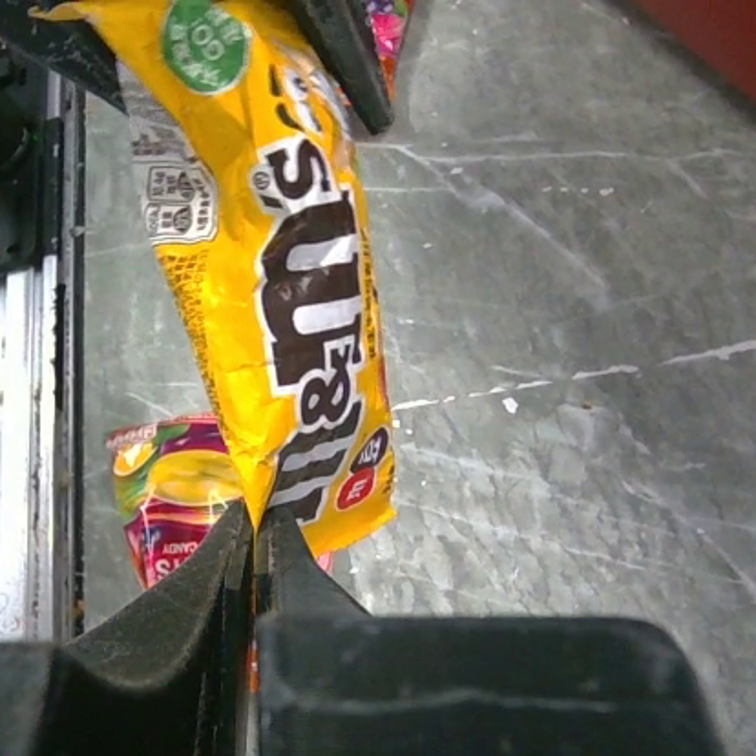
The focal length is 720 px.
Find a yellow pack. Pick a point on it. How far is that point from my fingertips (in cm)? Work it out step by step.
Where the fingertips would meet: pixel (274, 514), depth ≈ 14.9 cm
Yellow pack: pixel (245, 156), depth ≈ 12.0 cm
Ahead = object depth − fingertip depth = 12.0 − 14.9 = -2.9 cm
Right of the fingertips ≈ -0.4 cm
Down from the fingertips ≈ -6.3 cm
Total distance = √(ahead² + right² + down²) = √((-2.9)² + (-0.4)² + (-6.3)²) = 6.9 cm
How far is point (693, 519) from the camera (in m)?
0.33
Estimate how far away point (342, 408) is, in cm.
13.6
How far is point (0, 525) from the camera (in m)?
0.45
